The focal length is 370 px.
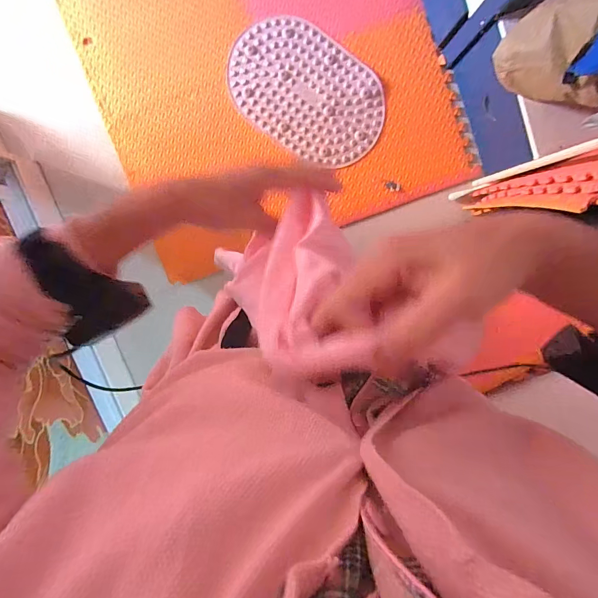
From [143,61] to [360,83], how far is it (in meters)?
0.750

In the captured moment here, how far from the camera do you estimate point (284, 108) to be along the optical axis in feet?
4.219

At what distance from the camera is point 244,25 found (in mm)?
1238

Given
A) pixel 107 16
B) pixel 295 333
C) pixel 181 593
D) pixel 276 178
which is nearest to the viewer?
pixel 181 593

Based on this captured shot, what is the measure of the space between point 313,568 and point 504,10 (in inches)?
53.39

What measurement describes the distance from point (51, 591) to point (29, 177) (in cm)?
144.7

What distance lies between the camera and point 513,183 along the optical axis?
1.140m

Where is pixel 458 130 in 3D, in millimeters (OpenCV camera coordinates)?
(578, -613, 1339)

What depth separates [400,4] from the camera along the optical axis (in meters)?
1.251

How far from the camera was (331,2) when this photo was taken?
1.245 meters

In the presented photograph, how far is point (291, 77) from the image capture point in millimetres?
1259

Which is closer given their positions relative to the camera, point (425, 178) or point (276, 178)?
point (276, 178)

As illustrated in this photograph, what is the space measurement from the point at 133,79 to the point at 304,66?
0.590 m

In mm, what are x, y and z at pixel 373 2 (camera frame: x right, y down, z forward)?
(254, -1020, 1253)

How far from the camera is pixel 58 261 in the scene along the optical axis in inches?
11.21

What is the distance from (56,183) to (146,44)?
58.0cm

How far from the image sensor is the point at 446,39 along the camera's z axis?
123.4cm

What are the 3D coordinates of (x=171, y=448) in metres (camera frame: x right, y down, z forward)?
(-0.070, 0.082, 0.203)

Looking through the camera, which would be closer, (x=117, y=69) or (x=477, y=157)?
(x=117, y=69)

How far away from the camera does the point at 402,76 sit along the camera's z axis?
130.0 centimetres

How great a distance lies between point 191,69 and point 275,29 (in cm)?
31.7

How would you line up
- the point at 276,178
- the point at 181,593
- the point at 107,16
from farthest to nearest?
1. the point at 107,16
2. the point at 276,178
3. the point at 181,593

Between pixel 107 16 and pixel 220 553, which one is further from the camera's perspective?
pixel 107 16
